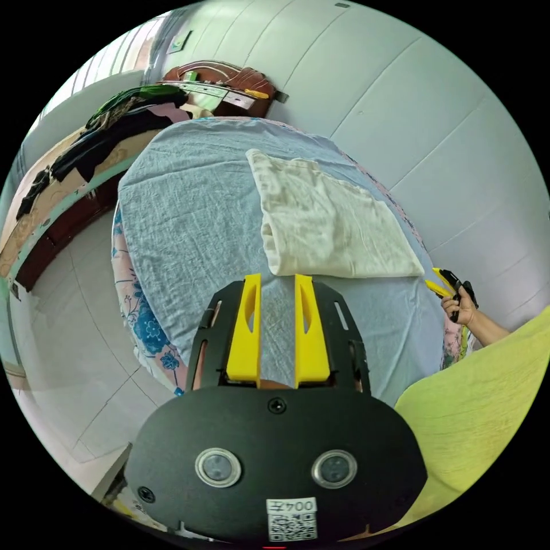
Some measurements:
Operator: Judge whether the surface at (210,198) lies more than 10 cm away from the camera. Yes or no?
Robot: Yes.
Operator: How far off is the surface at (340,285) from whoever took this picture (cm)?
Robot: Somewhere near 34.7 cm.
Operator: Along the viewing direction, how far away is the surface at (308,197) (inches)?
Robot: About 16.5 in from the camera.
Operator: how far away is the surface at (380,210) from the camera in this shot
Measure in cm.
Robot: It's roughly 66.3 cm from the lens.
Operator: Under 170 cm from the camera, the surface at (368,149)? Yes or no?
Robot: Yes.
